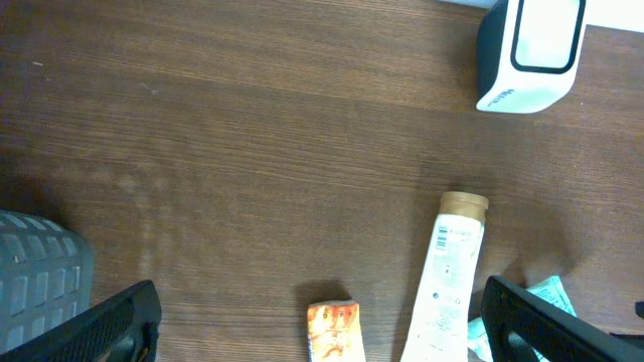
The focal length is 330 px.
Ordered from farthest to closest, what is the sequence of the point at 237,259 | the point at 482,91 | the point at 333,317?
the point at 482,91
the point at 237,259
the point at 333,317

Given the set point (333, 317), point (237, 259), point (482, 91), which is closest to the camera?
point (333, 317)

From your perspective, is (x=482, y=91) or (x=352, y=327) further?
(x=482, y=91)

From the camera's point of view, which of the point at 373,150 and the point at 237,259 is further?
the point at 373,150

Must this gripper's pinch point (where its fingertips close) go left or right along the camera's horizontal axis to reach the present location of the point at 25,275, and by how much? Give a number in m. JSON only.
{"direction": "left", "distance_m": 0.203}

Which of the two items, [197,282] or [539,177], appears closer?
[197,282]

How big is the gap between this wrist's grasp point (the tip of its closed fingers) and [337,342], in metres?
0.264

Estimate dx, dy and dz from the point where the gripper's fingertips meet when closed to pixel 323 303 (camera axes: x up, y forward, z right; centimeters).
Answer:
(-9.4, 24.7, 0.1)

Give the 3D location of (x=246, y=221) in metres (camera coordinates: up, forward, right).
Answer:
(-0.044, 0.360, -0.085)

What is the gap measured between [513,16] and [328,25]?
204 millimetres

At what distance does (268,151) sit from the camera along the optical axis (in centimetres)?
37.3

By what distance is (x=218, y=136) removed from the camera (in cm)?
37.0

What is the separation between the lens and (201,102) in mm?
373

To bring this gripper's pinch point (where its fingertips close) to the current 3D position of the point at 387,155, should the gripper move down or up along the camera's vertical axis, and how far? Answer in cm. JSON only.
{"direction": "up", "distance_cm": 6.5}

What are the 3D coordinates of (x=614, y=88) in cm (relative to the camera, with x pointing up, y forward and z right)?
(12.4, 43.1, 38.8)

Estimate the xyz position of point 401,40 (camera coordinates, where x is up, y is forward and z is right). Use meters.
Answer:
(0.177, 0.409, 0.099)

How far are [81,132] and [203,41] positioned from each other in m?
0.170

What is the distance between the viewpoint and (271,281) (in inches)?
13.93

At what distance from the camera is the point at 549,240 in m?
0.392

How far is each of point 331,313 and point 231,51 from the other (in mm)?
315

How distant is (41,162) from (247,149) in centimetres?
21.7

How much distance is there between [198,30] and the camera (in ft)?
1.262

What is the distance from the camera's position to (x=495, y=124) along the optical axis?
40.6cm

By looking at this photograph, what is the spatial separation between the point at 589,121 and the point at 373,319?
0.376 m

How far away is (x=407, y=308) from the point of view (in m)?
0.365

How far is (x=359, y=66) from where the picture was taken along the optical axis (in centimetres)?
39.9

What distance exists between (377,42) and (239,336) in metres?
0.376
